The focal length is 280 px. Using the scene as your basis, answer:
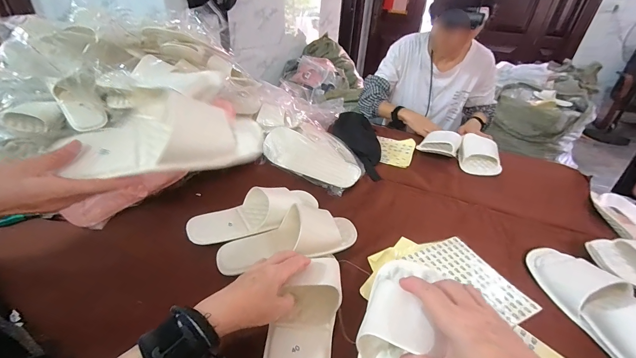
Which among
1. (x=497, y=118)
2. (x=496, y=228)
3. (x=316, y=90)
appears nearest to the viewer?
(x=496, y=228)

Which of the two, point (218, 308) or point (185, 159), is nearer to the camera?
point (218, 308)

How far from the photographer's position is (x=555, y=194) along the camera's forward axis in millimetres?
723

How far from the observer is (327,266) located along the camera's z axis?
1.392 feet

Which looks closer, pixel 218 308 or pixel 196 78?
pixel 218 308

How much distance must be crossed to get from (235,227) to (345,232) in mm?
206

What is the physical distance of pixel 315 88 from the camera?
108.13 inches

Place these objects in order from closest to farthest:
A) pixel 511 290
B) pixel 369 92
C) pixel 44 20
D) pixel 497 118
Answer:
pixel 511 290
pixel 44 20
pixel 369 92
pixel 497 118

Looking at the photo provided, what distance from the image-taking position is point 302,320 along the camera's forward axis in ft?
1.254

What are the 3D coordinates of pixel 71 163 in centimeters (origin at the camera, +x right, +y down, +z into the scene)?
(-31.1, -1.9, 35.3)

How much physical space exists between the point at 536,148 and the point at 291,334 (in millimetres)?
2582

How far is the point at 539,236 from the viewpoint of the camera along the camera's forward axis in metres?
0.569

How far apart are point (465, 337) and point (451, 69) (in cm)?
101.9

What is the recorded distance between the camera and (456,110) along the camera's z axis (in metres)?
1.085

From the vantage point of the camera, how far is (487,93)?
1068mm

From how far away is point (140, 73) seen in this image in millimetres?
669

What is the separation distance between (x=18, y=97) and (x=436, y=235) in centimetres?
106.4

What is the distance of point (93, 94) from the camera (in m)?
0.706

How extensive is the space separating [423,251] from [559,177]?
579 millimetres

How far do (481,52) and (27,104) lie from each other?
131.4cm

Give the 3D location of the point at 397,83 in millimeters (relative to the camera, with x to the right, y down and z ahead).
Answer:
(315, -378, 1110)

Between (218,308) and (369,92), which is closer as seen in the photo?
(218,308)

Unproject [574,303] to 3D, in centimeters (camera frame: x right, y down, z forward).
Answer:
(38.8, 18.8, 42.3)
